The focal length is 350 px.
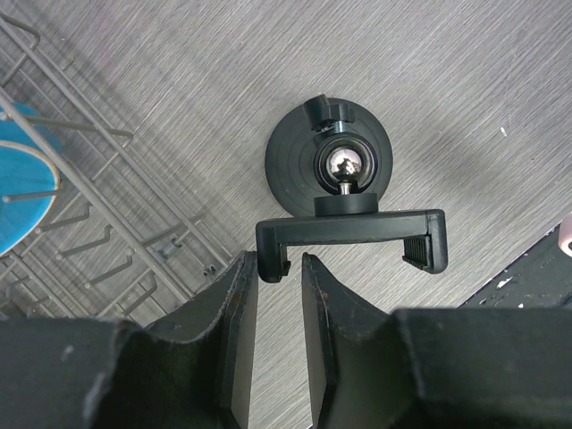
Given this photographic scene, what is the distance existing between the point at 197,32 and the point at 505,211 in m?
0.318

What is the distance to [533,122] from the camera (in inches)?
11.79

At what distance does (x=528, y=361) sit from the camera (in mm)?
32

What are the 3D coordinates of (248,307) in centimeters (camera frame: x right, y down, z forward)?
(-1.1, 2.6, 10.1)

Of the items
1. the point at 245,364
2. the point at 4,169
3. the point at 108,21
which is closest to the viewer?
the point at 245,364

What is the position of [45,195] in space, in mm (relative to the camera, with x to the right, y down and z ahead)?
(-174, -15, 250)

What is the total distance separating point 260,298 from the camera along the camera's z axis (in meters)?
0.342

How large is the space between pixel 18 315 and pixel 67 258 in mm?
81

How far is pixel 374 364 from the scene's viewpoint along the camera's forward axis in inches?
1.72

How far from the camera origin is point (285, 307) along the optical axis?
13.42 inches

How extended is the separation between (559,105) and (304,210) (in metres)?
0.236

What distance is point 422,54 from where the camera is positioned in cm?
29.8

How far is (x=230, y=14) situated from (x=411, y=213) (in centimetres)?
26.7

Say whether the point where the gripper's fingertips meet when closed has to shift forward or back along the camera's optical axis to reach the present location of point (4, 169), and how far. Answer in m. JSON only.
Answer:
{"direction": "forward", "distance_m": 0.066}

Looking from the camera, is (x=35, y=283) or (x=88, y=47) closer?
(x=88, y=47)

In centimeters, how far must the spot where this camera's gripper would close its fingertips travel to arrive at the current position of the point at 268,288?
19.7

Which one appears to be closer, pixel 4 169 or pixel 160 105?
pixel 4 169

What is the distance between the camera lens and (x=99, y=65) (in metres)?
0.321

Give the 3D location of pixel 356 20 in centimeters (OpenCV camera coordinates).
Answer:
(5.9, -16.8, 29.8)

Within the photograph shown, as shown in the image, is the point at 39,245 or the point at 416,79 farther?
the point at 39,245

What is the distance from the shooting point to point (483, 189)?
0.311m

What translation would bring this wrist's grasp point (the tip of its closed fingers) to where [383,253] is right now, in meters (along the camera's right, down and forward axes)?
(0.093, 0.016, 0.176)

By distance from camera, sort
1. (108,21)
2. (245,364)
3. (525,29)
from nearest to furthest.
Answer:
(245,364)
(525,29)
(108,21)

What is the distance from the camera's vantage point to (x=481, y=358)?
0.105 ft

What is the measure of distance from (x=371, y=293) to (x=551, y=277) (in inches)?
6.45

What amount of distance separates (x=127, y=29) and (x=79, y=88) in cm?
7.1

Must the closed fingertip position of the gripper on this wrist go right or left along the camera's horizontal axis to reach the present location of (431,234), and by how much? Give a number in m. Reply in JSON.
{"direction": "right", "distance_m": 0.056}
